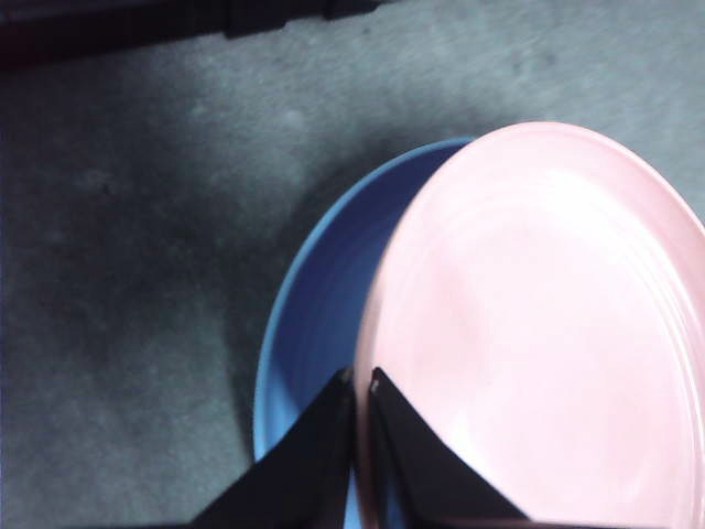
What's the distance from my viewpoint to the pink plate at (540, 331)? No need to be exact. -> Around 17 cm
What's the camera's distance to the blue plate at (314, 331)? No need to be exact. -> Around 17 cm
Estimate depth: the spot at (282, 28). No need to be exact. -> Around 20 cm
Estimate depth: the spot at (456, 434). No need to be exact. -> Around 14 cm
Depth estimate for the spot at (448, 249), please. No need to be exact. -> Around 15 cm
Straight-line distance, the spot at (376, 179) to the spot at (682, 354)? No need to be exact. -> Around 15 cm
How far does the camera sit from the spot at (198, 397)? No need to be exact. -> Around 17 cm
